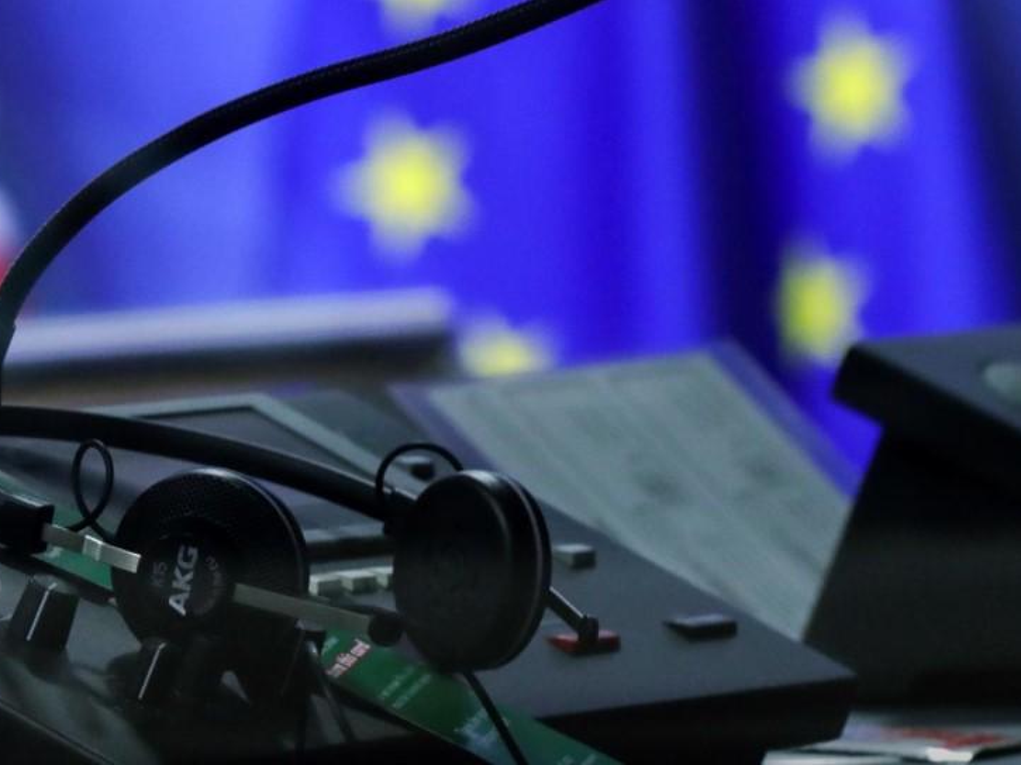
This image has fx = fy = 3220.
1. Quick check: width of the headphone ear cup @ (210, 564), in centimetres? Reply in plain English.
I'd say 7.5 cm.
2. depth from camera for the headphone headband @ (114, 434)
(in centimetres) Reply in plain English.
Around 123.4 cm.
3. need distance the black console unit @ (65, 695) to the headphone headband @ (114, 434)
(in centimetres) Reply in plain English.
I'd say 24.3 cm.
